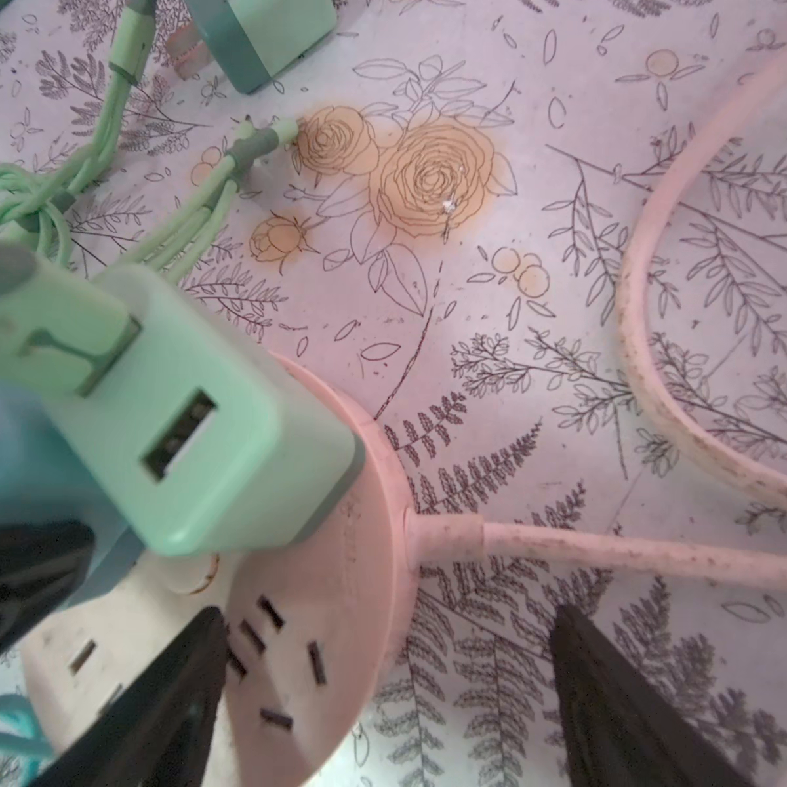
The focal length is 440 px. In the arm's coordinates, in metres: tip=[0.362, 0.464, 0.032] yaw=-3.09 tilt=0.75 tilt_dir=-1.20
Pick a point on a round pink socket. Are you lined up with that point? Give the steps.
Round pink socket: pixel (314, 612)
Spot straight below the gripper: (386, 632)
Offset right in the picture ≈ -0.014 m
Offset up in the picture ≈ 0.004 m
Picture right, in the arm's axes = (cos(yaw), sin(yaw)) = (cos(-3.09), sin(-3.09)) = (-0.999, -0.052)
Picture up, in the arm's axes = (-sin(yaw), cos(yaw)) = (0.052, -0.999)
Move = offset right × picture right + offset up × picture up = -0.014 × (-0.999, -0.052) + 0.004 × (0.052, -0.999) = (0.014, -0.003) m
Goal = tip + move = (0.362, 0.464) + (0.014, -0.003) = (0.376, 0.461) m
Distance to move = √(0.014² + (-0.003)²) = 0.014 m
Lined up (within 0.02 m)? 0.014 < 0.02, so yes
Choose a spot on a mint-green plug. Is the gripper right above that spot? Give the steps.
Mint-green plug: pixel (206, 437)
Spot straight below the gripper: (386, 632)
Offset right in the picture ≈ -0.019 m
Offset up in the picture ≈ 0.035 m
Picture right, in the arm's axes = (cos(yaw), sin(yaw)) = (cos(-3.09), sin(-3.09)) = (-0.999, -0.052)
Picture up, in the arm's axes = (-sin(yaw), cos(yaw)) = (0.052, -0.999)
Move = offset right × picture right + offset up × picture up = -0.019 × (-0.999, -0.052) + 0.035 × (0.052, -0.999) = (0.021, -0.034) m
Goal = tip + move = (0.362, 0.464) + (0.021, -0.034) = (0.383, 0.430) m
Distance to move = √(0.021² + (-0.034)²) = 0.040 m
Lined up (within 0.02 m)? 0.040 ≥ 0.02, so no
